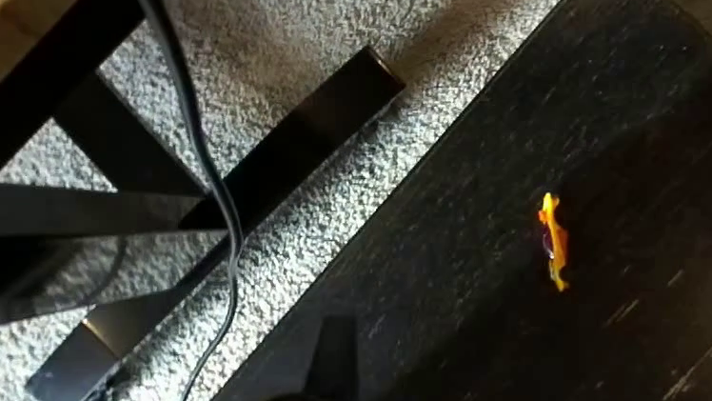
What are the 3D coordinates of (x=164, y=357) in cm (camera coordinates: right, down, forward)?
(-28.2, 23.3, 104.5)

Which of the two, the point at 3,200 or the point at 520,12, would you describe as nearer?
the point at 3,200

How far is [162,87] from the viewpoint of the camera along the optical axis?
3.353 ft

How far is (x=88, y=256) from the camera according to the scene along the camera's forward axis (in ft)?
1.88

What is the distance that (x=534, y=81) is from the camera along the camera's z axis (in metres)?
0.54

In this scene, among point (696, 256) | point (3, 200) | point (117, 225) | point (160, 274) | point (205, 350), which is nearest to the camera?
point (3, 200)

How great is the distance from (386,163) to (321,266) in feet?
0.57

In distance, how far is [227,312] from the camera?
101.1 centimetres

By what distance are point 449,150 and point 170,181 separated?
18.36 inches

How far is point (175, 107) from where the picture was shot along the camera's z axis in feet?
3.35

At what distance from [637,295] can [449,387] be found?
6.43 inches

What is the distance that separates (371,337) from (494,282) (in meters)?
0.11

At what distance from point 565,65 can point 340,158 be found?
49.0 cm

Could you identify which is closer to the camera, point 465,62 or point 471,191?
point 471,191

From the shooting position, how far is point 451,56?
3.143ft

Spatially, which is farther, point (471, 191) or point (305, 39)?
point (305, 39)

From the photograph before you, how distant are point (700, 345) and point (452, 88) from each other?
0.54 metres

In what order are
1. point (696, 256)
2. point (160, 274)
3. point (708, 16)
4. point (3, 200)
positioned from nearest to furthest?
point (3, 200), point (696, 256), point (160, 274), point (708, 16)

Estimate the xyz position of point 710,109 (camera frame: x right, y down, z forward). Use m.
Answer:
(0.268, -0.070, 0.515)

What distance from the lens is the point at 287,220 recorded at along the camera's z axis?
100.6 centimetres

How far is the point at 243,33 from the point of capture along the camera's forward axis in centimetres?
100.1

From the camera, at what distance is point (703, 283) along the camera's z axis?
513 millimetres

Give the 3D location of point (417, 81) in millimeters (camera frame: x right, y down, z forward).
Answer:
(85, -162, 966)
